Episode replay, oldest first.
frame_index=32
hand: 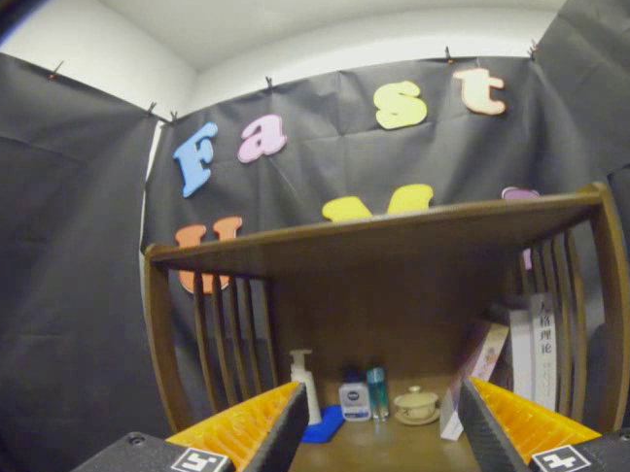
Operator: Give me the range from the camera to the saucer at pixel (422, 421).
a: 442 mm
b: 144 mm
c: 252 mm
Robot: a
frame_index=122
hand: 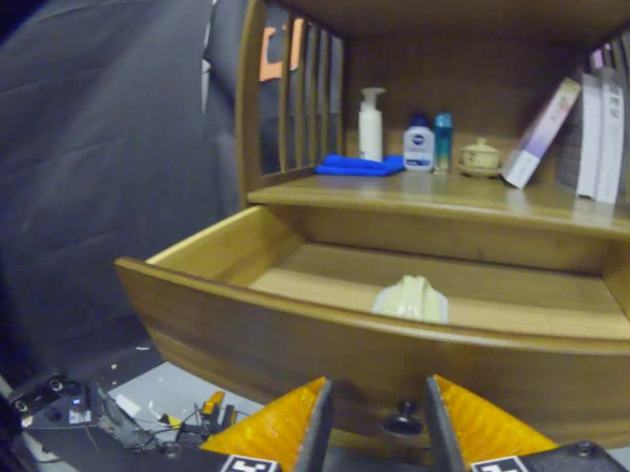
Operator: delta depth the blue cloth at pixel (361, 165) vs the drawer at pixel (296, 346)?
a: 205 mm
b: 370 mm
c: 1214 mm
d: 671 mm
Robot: b
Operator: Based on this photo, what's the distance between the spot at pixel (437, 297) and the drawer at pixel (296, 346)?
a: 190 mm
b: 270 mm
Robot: a
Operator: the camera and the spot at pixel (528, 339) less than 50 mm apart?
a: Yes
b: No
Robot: b
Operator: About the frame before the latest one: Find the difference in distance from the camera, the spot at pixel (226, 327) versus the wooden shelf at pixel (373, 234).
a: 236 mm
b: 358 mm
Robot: a
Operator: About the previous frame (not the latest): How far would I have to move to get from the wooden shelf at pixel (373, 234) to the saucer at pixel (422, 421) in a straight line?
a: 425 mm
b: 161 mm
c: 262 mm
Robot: a
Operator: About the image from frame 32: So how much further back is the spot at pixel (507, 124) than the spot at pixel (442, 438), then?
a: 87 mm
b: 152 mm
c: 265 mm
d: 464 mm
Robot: d
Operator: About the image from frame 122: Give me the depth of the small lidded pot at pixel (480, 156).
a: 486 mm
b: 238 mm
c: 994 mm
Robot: a
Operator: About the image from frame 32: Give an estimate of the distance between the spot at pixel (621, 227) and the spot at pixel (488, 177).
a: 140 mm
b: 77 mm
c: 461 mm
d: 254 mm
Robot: c
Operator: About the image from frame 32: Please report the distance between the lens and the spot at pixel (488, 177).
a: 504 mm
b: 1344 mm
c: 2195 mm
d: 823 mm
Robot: d
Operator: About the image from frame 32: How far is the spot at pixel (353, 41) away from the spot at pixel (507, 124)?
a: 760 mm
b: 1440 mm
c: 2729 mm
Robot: b
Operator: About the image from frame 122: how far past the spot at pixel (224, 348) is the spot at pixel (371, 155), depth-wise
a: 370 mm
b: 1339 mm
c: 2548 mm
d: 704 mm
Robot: a
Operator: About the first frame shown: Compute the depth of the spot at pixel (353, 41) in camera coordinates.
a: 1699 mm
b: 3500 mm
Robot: a
